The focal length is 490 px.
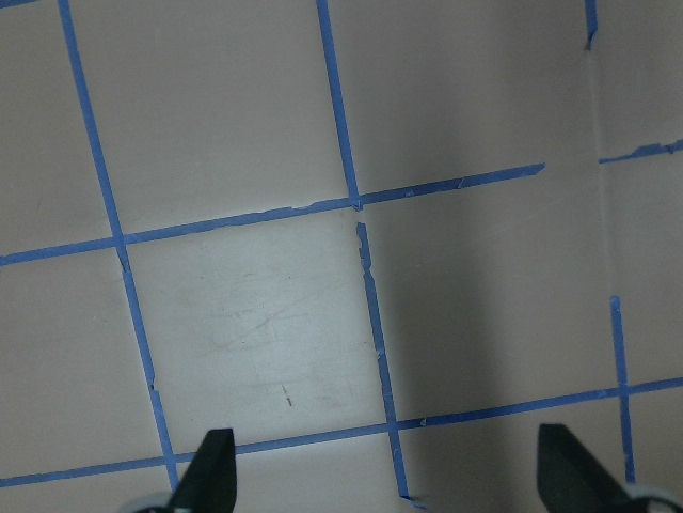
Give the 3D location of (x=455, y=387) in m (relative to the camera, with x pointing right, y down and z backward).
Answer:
(0.115, 0.134, -0.515)

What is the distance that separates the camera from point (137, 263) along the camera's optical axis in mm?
501

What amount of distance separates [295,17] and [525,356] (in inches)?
15.86

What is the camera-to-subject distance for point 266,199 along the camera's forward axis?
0.489 meters

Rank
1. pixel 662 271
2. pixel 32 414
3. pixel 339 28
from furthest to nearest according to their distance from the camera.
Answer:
pixel 32 414, pixel 662 271, pixel 339 28

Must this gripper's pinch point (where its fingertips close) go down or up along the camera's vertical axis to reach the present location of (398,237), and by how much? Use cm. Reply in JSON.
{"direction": "up", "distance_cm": 7.8}

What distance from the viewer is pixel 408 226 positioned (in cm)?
49.1

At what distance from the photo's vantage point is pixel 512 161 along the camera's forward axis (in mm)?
480

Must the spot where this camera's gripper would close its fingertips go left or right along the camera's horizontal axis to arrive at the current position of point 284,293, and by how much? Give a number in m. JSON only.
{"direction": "left", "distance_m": 0.074}

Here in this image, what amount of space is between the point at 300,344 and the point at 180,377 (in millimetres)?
131

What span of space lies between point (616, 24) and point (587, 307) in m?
0.271

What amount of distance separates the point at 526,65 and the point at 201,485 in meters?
0.470

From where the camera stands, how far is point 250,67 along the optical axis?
0.471m

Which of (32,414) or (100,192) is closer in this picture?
(100,192)

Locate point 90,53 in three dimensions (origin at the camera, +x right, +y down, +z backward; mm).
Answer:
(-242, -195, -471)

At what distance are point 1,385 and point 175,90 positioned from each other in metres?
0.361

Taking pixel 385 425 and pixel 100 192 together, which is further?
pixel 385 425

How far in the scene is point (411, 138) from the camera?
0.478 m

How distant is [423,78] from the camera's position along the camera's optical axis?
47.0cm

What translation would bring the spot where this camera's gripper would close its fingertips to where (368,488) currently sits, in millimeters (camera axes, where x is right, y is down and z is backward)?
(14, 191, -373)

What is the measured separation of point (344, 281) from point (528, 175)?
20.8 cm

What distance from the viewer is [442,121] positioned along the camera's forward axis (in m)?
0.475

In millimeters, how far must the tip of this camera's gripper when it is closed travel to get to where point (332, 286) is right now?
343

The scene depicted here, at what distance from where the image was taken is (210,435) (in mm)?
140

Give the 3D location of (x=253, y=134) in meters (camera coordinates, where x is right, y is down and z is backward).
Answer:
(-0.088, -0.120, -0.480)

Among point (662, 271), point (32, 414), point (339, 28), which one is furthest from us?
point (32, 414)
